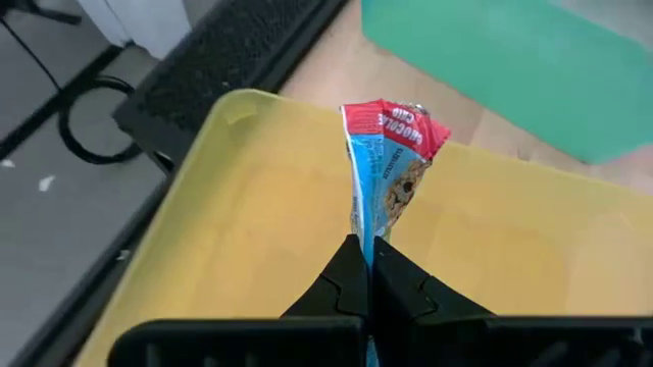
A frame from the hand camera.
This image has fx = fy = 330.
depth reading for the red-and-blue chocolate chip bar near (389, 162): 10 centimeters
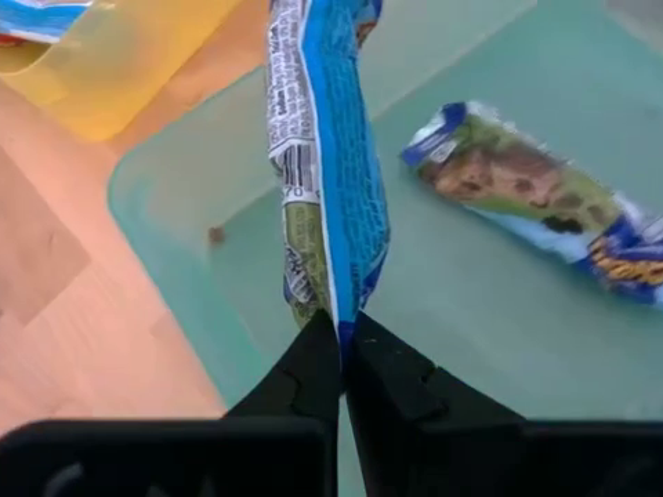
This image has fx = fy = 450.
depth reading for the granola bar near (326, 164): 10 centimeters
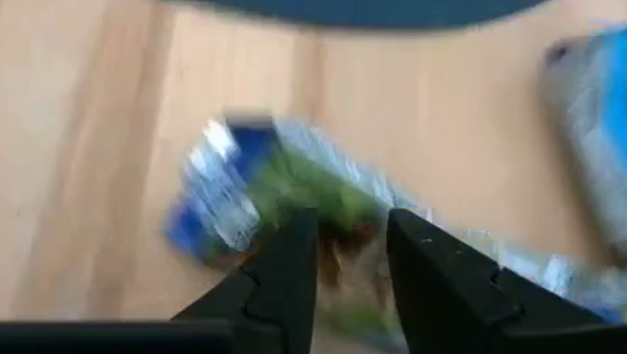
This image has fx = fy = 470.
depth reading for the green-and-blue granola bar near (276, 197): 11 centimeters
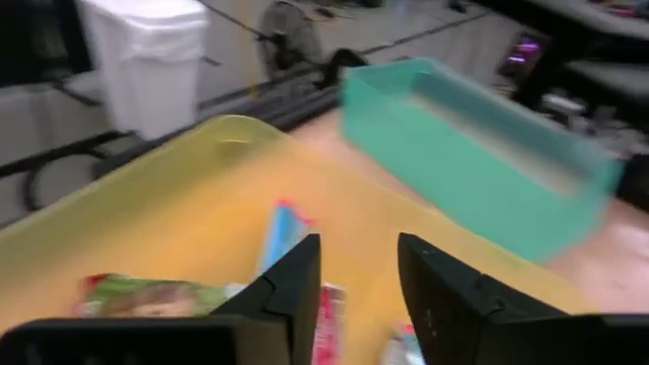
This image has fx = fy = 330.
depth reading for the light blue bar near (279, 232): 21 centimeters
